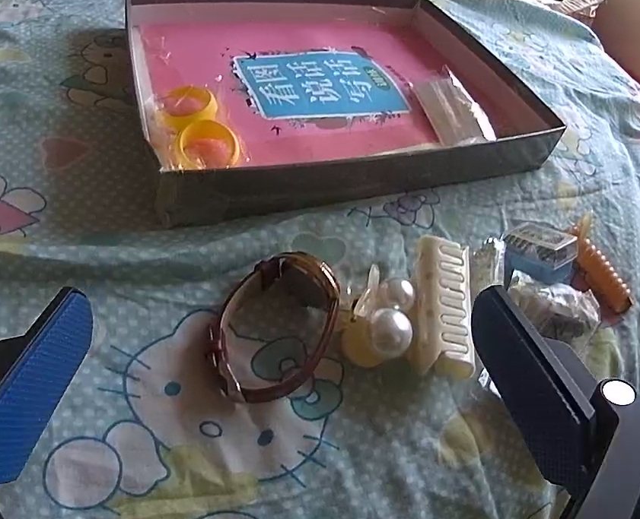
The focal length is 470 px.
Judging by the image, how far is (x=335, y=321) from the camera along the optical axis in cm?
22.6

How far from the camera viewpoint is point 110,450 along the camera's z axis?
0.166 metres

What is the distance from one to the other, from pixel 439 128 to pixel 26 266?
0.923 feet

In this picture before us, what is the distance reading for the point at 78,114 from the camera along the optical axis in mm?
253

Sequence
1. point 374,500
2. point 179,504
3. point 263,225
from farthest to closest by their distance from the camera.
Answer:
1. point 263,225
2. point 374,500
3. point 179,504

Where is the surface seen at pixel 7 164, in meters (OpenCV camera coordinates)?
(-0.178, -0.047, 0.222)

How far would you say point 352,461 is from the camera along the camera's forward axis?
0.195m

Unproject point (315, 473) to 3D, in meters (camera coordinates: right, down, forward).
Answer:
(0.000, 0.093, 0.188)

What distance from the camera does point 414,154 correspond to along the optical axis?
0.254m

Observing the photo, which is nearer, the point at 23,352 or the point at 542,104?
the point at 23,352

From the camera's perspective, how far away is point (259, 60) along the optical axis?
33.9 cm

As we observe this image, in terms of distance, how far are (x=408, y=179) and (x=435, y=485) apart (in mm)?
174

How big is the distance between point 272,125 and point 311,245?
3.83 inches

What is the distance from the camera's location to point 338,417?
20.5 cm

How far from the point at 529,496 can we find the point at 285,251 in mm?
186

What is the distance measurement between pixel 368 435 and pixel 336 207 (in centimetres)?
12.9

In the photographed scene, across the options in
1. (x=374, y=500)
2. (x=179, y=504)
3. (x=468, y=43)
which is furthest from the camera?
(x=468, y=43)

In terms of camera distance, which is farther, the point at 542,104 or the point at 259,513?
the point at 542,104

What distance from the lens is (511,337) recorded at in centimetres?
9.6

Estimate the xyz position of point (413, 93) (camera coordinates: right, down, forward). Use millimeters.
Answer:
(77, -131, 356)

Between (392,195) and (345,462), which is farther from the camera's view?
(392,195)

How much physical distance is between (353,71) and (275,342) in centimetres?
23.5

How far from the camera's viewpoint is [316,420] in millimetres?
201
